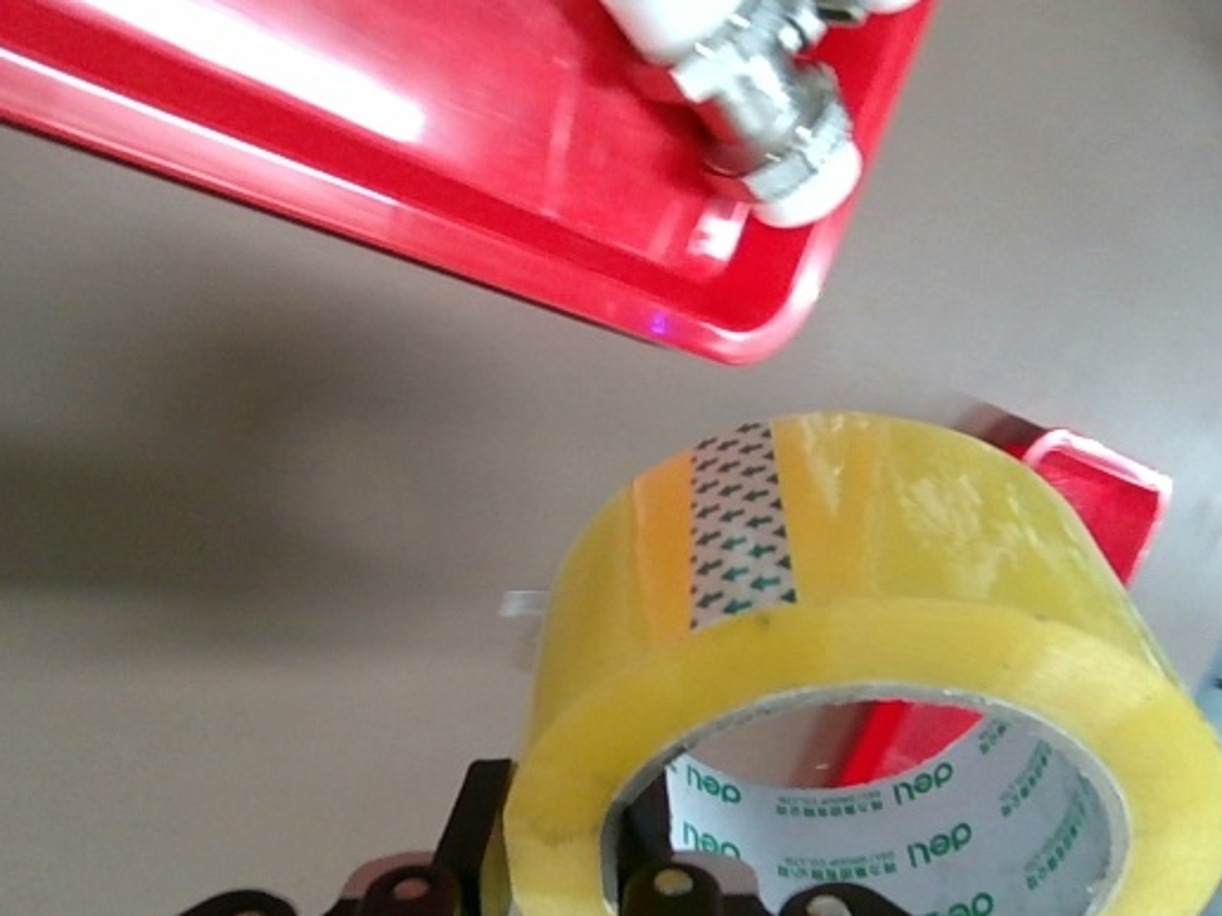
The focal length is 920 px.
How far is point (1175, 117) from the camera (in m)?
0.548
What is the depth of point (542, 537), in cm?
35.4
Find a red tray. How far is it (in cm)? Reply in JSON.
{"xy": [461, 129], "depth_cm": 26.9}
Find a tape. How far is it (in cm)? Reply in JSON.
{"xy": [810, 561], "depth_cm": 11.9}
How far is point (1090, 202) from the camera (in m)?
0.522
